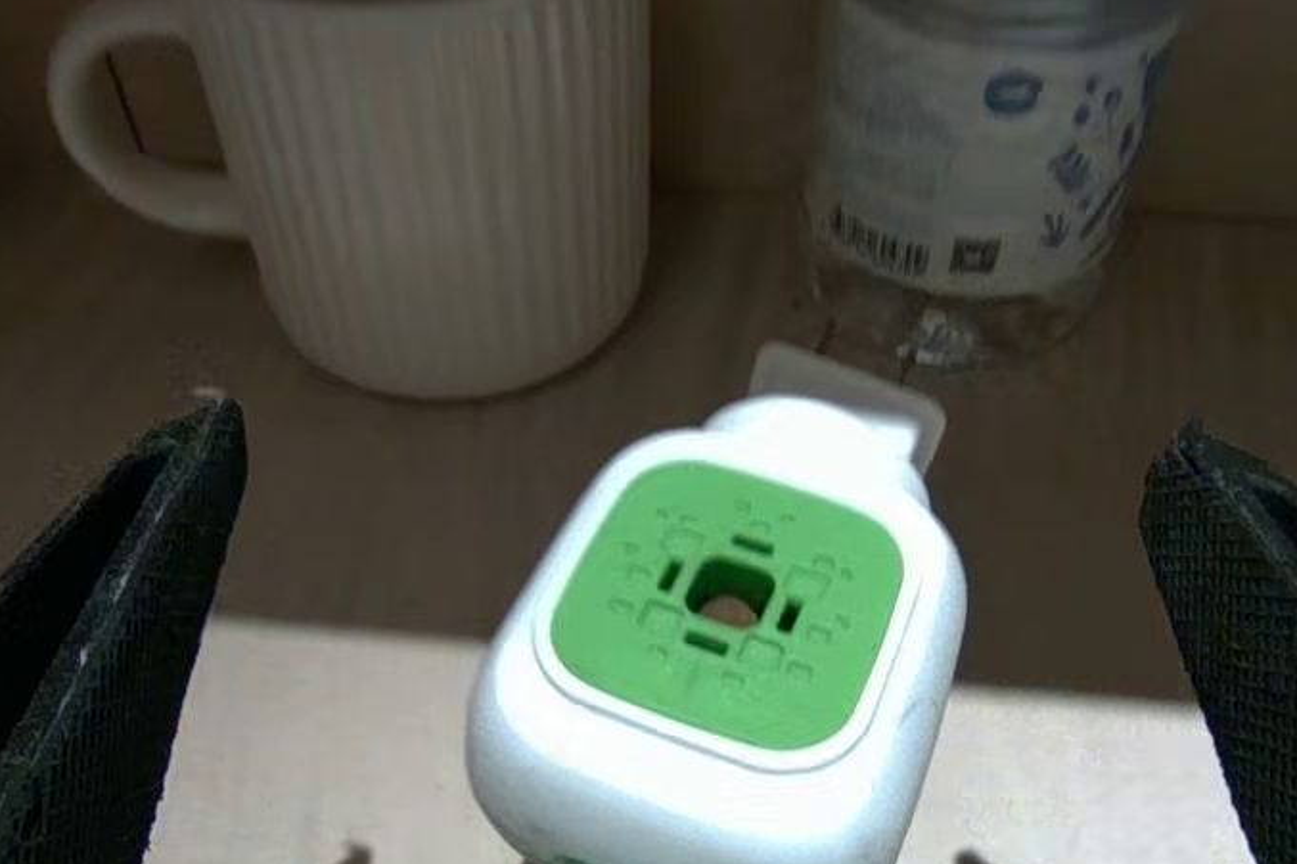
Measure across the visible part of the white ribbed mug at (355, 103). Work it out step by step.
Actual size ≈ 12.7 cm
Edges: (48, 103), (650, 103)
Apparent size = 650 - 48 = 602 px
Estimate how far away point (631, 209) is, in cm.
27.3
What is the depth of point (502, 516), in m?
0.252
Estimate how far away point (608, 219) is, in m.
0.265
